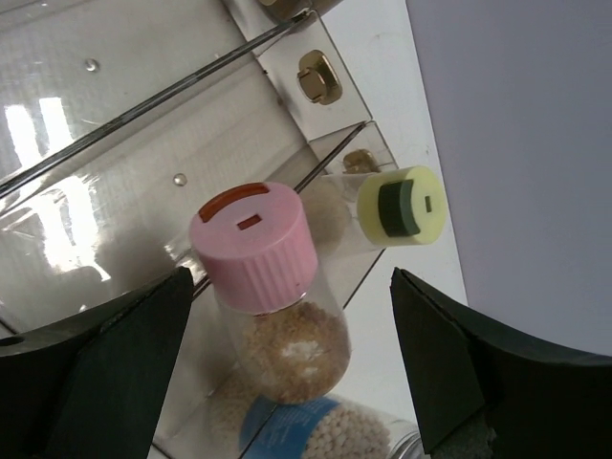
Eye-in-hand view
From the camera, the point at (321,98) is more distant than the point at (193,240) by 13 cm.
The range from the camera to the point at (59,419) is 7 cm.
The range from the camera to the point at (409,220) is 21 cm.
The z-distance from the camera to the point at (405,433) is 16 cm.
Compared with the point at (68,361), the point at (166,358) is farther from the lens by 5 cm.
In the real scene, the point at (59,419) and the point at (409,220) are separated by 18 cm, point to point.
